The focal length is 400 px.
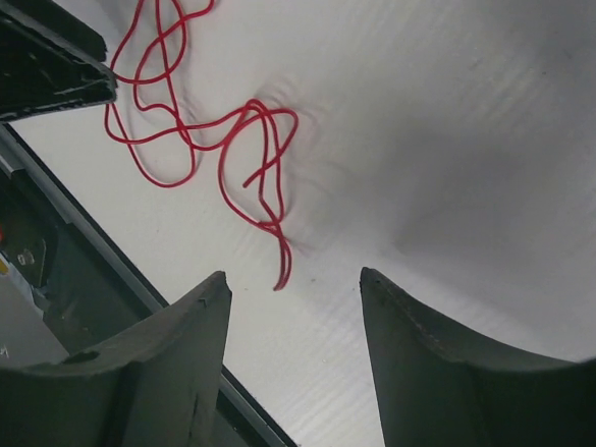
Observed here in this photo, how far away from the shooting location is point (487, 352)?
0.241 feet

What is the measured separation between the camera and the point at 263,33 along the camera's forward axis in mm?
158

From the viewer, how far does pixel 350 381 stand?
0.626 feet

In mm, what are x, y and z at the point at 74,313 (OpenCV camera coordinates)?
(-188, 75, 330)

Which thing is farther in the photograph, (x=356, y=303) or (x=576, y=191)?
(x=356, y=303)

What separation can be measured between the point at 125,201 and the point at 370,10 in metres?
0.180

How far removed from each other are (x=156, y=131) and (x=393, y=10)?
5.28 inches

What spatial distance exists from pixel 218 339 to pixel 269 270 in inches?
2.99

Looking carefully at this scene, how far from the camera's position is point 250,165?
0.183 metres

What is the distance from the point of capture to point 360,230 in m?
0.163

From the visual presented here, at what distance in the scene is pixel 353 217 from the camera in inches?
6.39

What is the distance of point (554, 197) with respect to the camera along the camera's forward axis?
12.2cm

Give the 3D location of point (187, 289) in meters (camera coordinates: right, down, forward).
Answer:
(-0.066, 0.040, 0.239)

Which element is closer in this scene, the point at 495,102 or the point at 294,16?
the point at 495,102

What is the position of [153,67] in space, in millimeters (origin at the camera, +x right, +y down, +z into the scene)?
(-71, -77, 197)

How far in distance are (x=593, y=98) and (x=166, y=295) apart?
23.3 centimetres

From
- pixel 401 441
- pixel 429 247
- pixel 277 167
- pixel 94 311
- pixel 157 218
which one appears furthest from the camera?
pixel 94 311

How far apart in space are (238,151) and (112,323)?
0.195 m

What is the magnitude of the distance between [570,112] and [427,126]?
0.133 feet

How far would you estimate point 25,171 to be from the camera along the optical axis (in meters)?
0.310

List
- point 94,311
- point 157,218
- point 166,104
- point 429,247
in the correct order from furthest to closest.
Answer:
point 94,311 > point 157,218 > point 166,104 > point 429,247

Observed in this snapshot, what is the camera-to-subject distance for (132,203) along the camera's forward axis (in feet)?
0.791

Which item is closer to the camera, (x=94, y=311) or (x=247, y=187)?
(x=247, y=187)
